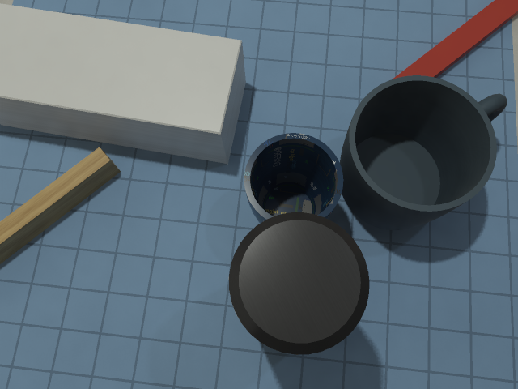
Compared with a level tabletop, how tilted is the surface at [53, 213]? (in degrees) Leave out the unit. 90
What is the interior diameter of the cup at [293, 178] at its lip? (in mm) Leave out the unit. 47
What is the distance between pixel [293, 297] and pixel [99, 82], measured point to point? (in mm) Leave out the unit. 193
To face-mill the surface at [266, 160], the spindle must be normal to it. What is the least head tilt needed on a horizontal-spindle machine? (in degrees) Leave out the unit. 3
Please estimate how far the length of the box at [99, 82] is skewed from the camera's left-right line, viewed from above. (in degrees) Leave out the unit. 11
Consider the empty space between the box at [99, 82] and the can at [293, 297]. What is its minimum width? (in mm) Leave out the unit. 75
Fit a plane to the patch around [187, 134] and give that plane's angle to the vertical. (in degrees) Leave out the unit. 0
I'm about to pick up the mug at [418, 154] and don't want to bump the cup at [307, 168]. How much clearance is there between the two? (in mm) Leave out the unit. 8
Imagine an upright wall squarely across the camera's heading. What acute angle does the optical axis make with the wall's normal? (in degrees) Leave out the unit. 74
